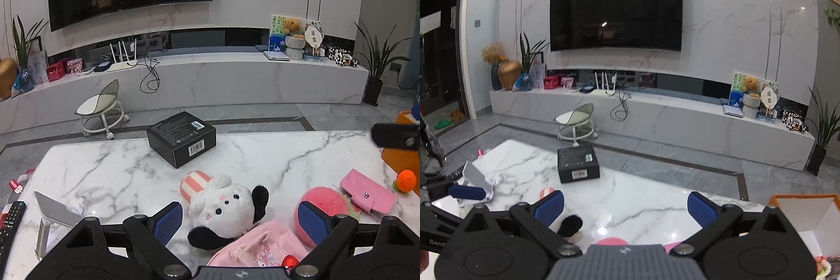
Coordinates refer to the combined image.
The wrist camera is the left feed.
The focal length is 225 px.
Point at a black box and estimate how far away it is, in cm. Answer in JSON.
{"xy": [182, 137], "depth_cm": 40.1}
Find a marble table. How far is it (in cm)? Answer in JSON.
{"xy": [105, 173], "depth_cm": 38.0}
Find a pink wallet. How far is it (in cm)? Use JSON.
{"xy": [368, 195], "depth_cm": 32.6}
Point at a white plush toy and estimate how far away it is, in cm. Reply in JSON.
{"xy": [224, 207], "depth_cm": 26.0}
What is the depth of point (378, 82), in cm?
158.2
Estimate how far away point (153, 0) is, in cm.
111.1
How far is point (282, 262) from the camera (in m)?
0.231
